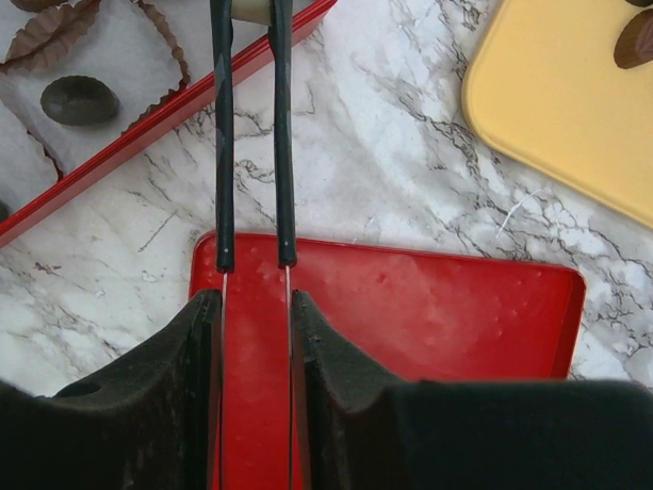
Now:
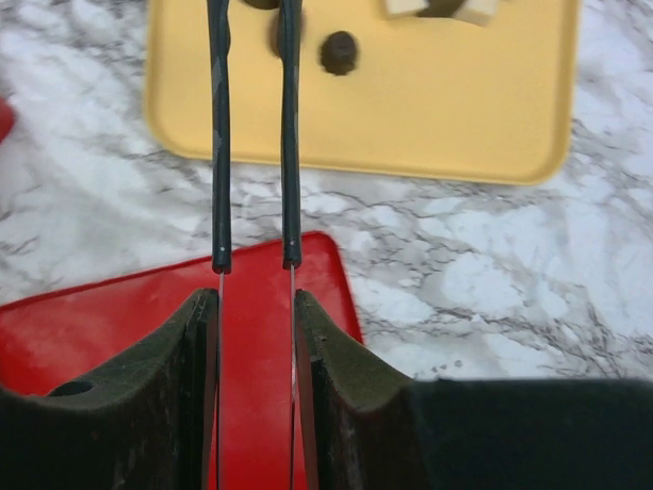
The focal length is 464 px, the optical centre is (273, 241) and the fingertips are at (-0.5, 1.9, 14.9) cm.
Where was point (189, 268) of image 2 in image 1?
[428, 260]
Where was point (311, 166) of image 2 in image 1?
[593, 197]
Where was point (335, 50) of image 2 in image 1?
out of view
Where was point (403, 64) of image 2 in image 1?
out of view
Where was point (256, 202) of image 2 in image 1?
[520, 216]
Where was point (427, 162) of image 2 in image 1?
out of view
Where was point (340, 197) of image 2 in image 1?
[601, 240]
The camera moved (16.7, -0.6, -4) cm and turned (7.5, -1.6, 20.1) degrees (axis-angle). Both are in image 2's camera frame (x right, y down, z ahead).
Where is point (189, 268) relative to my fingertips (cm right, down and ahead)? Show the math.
Match in image 1: (428, 260)
Lens distortion: small
Without the rotation = (428, 260) rotated by (-7.5, 1.6, -20.1) degrees = (451, 263)
Disparity in x = 451 − 189 = 262 px
Pixels from centre = 451 − 273 = 178 px
Depth = (focal length × move right − pixels from centre × move ahead) ÷ disparity = (464 × 16.7 − 178 × (-4)) ÷ 262 = (7748.8 − (-712)) ÷ 262 = 8460.8 ÷ 262 = 32.3 cm
Right of the camera = (x − centre x) × depth ÷ focal length = (189 − 273) × 32.3 ÷ 464 = -5.8 cm
Down from the camera = (y − centre y) × depth ÷ focal length = (268 − 241) × 32.3 ÷ 464 = 1.9 cm
From the fingertips = (right, down, depth) − fingertips = (-5.8, 1.9, 32.3) − (-0.5, 1.9, 14.9) = (-5.3, 0.0, 17.4) cm
Between the fingers? no
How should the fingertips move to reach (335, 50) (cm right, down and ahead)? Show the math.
Match in image 1: out of view, so can't triangulate
Depth by eye ≈ 31.2 cm
Right of the camera = (x − centre x) × depth ÷ focal length = (335 − 273) × 31.2 ÷ 464 = 4.2 cm
Down from the camera = (y − centre y) × depth ÷ focal length = (50 − 241) × 31.2 ÷ 464 = -12.8 cm
From the fingertips = (right, down, depth) − fingertips = (4.2, -12.8, 31.2) − (-0.5, 1.9, 14.9) = (4.7, -14.7, 16.3) cm
Between the fingers? no
